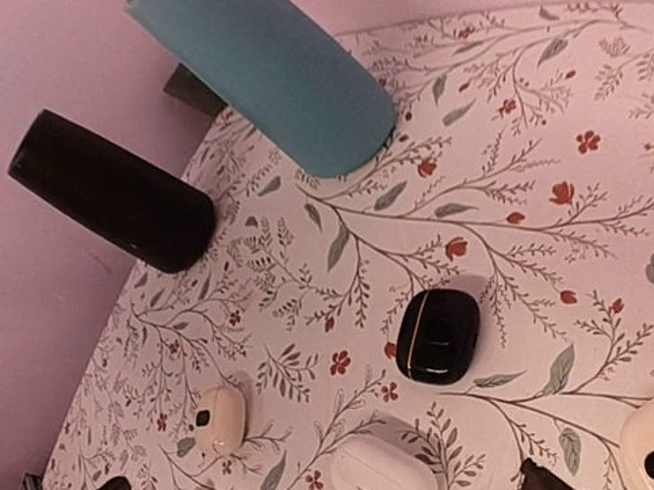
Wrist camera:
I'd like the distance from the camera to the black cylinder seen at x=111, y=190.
15.8 inches

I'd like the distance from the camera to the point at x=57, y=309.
23.0 inches

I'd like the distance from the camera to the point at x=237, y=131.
22.0 inches

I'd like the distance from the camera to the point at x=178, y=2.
9.7 inches

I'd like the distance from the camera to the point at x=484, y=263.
10.3 inches

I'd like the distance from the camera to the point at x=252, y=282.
15.5 inches

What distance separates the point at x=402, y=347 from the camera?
9.7 inches

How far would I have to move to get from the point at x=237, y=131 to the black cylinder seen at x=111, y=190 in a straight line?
7.9 inches

